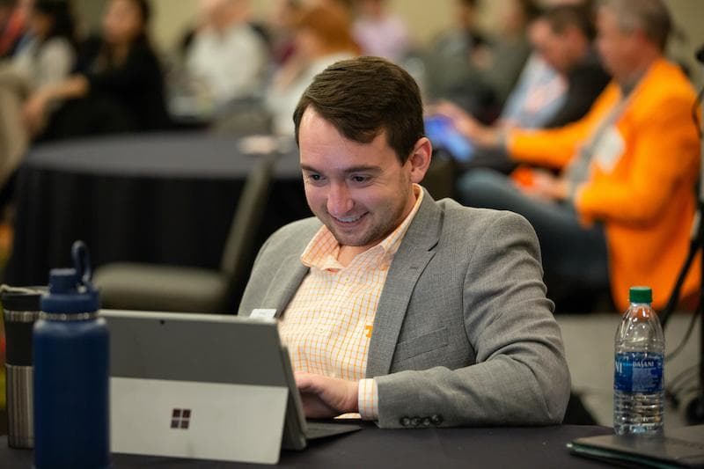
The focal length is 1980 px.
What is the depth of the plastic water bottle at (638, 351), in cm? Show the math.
Edges: (638, 286), (638, 435)
Physical size: about 22.2 cm
Size in the image = 435 - 286 = 149 px
Distance from the camera = focal length * physical size / size in the image = 1980 * 22.2 / 149 = 295.0 cm
